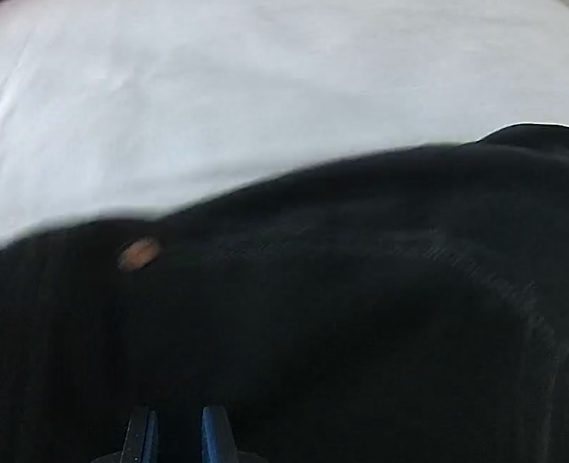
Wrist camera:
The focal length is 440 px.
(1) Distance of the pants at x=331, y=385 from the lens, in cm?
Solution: 13.7 centimetres
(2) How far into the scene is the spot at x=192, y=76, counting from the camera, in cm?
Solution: 34.0 centimetres
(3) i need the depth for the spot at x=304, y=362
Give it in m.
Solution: 0.139 metres
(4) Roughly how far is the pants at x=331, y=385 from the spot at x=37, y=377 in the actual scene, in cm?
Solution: 9.5 centimetres
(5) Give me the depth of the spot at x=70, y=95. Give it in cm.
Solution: 33.2 centimetres
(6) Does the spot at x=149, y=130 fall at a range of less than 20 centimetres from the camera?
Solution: No
